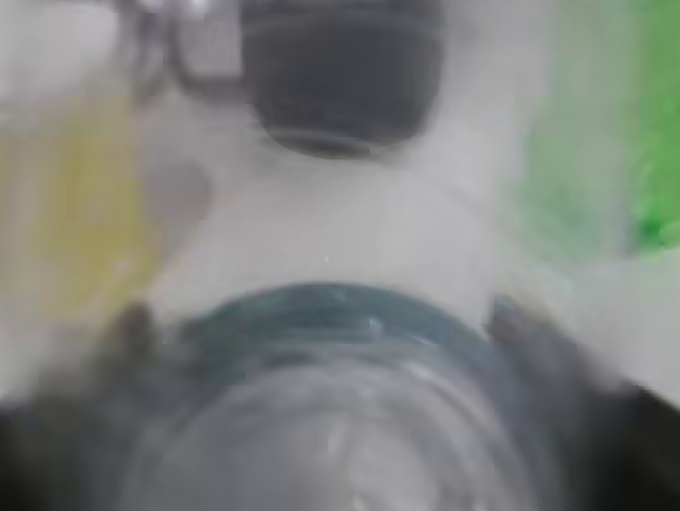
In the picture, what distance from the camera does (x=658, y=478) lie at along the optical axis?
0.220 feet

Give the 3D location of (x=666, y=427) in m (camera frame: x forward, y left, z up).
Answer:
(0.079, -0.039, -0.020)

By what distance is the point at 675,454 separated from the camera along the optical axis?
0.072 meters

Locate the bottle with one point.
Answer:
(329, 448)

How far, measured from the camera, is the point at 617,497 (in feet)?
0.224

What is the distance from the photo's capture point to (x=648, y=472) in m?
0.068

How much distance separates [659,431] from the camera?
77 millimetres

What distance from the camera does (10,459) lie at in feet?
0.238

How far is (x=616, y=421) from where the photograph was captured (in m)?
0.083

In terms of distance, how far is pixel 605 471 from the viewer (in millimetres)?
71
